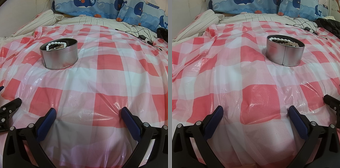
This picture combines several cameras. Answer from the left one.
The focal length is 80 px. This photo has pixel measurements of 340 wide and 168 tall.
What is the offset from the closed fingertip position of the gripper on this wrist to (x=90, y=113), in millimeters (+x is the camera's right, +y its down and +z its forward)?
(0, -1, -22)

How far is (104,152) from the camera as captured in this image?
0.067m

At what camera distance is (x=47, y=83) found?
0.145 meters

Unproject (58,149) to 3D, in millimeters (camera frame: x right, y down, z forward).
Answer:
(-34, 80, 70)

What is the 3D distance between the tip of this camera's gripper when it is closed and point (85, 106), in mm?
19

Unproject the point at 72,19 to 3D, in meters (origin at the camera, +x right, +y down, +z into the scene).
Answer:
(-0.133, -0.677, 0.629)

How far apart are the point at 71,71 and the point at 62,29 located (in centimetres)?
43.3

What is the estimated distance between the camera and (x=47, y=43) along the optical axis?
191mm

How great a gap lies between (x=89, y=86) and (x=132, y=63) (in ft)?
0.395

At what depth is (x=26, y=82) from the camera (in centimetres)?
14.5

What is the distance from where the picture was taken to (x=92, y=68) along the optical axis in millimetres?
161

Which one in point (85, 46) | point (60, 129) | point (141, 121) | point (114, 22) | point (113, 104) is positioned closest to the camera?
point (141, 121)

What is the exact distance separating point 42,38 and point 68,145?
17.89 inches

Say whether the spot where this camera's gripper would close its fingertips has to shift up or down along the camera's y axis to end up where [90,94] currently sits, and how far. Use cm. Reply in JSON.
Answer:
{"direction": "up", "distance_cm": 2.4}

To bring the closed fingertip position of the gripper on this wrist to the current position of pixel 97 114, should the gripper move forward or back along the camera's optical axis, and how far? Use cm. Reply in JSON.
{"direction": "back", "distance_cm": 2.4}

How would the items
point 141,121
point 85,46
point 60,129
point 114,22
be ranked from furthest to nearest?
point 114,22 → point 85,46 → point 60,129 → point 141,121

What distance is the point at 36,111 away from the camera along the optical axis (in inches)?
4.29

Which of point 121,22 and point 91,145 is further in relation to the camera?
point 121,22

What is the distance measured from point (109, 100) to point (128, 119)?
4.4 cm

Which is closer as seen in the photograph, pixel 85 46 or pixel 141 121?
pixel 141 121

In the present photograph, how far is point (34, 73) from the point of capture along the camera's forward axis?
16.4 cm

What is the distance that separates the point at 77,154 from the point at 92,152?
0.058 feet

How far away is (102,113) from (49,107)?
0.082 metres

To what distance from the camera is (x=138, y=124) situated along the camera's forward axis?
0.060 m

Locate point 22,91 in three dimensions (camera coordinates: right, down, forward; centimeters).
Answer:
(-13.2, 1.3, 13.1)

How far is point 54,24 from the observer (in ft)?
2.017

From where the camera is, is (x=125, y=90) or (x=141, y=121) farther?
(x=125, y=90)
